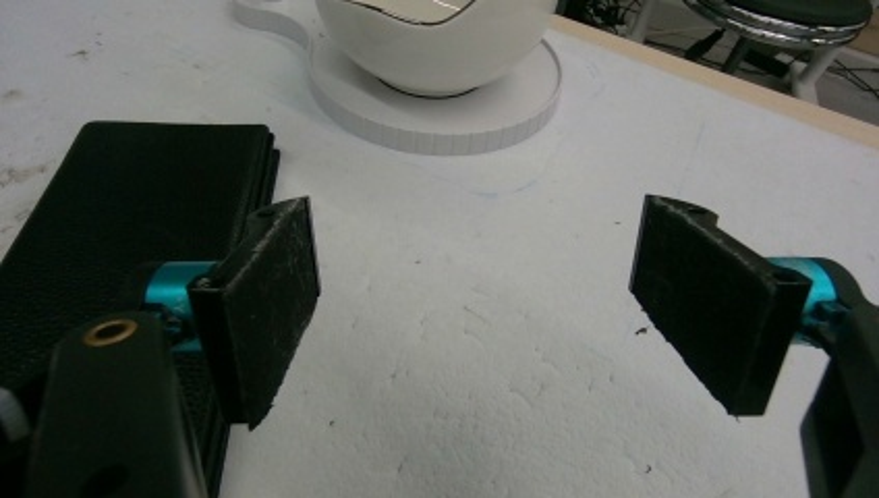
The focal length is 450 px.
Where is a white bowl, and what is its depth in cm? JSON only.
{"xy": [438, 46], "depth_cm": 21.7}
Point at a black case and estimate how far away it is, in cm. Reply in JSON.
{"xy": [154, 191], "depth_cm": 19.7}
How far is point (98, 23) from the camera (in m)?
0.32
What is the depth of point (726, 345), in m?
0.08
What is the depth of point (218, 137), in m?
0.22
